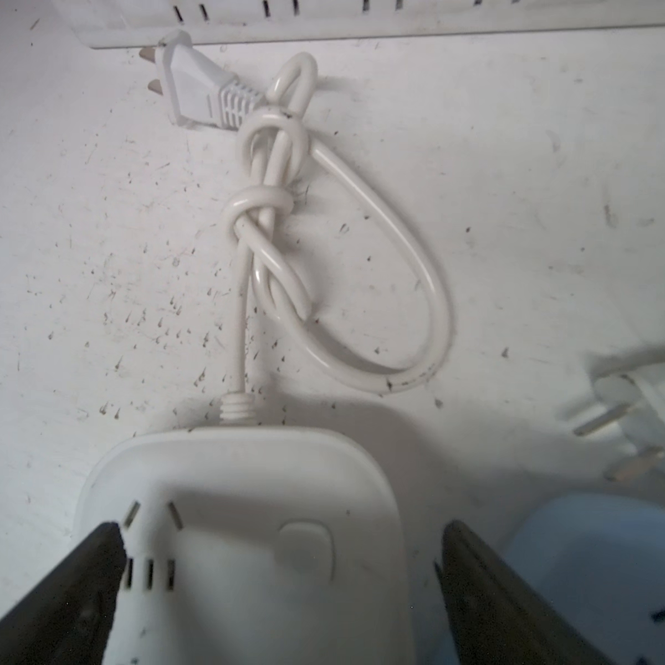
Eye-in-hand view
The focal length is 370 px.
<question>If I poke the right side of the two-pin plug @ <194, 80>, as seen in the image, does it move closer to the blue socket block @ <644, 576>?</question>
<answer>no</answer>
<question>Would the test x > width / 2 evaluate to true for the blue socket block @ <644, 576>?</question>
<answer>yes</answer>
